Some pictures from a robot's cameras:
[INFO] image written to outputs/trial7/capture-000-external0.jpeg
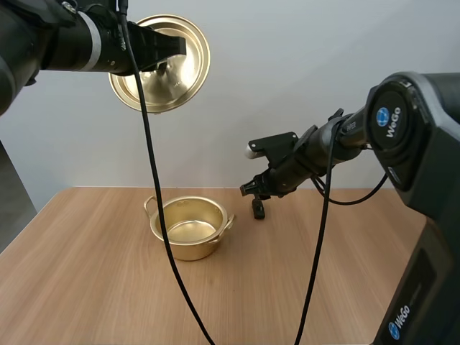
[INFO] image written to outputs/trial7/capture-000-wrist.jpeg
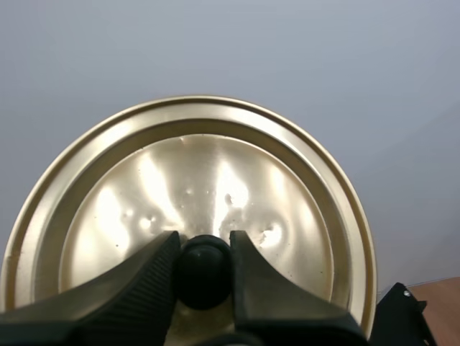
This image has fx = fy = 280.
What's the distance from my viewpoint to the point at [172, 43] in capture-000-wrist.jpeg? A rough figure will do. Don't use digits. twenty-eight centimetres
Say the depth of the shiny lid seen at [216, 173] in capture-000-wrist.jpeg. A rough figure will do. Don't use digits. fifteen centimetres
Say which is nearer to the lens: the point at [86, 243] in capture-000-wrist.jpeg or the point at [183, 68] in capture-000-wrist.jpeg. the point at [86, 243] in capture-000-wrist.jpeg
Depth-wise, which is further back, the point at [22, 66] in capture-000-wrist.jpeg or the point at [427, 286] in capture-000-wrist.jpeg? the point at [427, 286] in capture-000-wrist.jpeg
